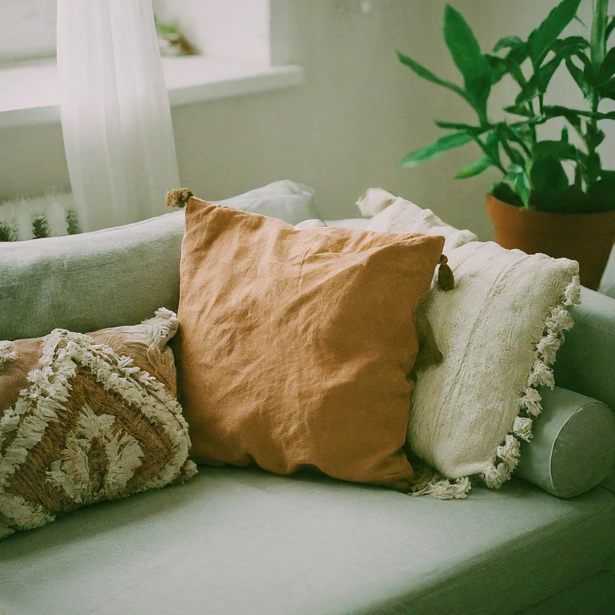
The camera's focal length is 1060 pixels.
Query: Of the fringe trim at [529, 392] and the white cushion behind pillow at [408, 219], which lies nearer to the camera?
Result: the fringe trim
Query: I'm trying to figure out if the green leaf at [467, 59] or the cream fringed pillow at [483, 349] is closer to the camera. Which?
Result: the cream fringed pillow
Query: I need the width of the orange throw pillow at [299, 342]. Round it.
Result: 0.5 meters
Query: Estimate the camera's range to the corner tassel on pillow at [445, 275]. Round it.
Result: 1.8 meters
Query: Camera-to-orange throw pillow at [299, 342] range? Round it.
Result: 1.8 meters
